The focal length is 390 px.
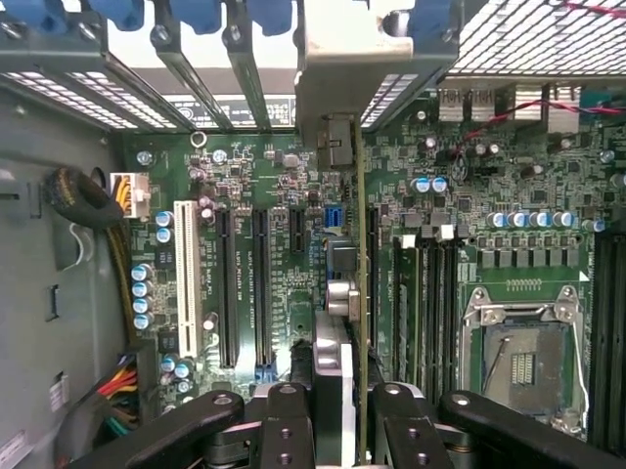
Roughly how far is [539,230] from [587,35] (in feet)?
0.383

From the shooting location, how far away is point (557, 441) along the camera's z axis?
82 millimetres

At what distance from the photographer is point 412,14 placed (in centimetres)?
10.2

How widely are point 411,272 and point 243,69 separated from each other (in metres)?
0.145

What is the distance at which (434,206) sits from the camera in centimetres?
22.5

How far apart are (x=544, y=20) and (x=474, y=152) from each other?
0.089 m

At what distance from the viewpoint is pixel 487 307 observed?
0.226 m

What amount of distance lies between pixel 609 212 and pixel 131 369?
28.8 cm

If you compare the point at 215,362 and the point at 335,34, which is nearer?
the point at 335,34

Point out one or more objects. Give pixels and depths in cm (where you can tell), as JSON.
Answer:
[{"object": "green motherboard", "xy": [245, 167], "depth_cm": 21.8}, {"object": "gpu", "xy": [358, 293]}, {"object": "processor socket", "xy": [518, 352], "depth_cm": 23.2}]

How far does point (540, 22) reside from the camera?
0.133 meters

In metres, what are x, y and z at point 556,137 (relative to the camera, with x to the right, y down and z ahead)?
(0.140, -0.059, 0.219)

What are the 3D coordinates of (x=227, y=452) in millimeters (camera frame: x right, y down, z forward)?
(-20, 51, 91)

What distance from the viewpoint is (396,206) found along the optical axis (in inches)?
8.82

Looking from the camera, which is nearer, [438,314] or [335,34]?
[335,34]

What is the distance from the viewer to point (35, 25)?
0.100 m

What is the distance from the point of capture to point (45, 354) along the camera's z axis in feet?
0.510

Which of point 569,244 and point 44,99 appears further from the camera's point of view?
point 569,244
